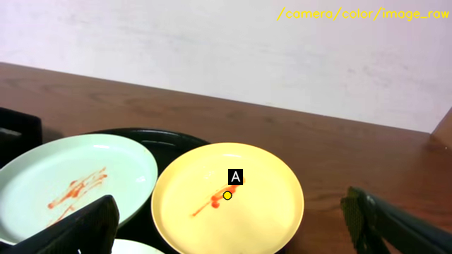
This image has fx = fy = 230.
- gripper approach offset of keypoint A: 16.3 centimetres
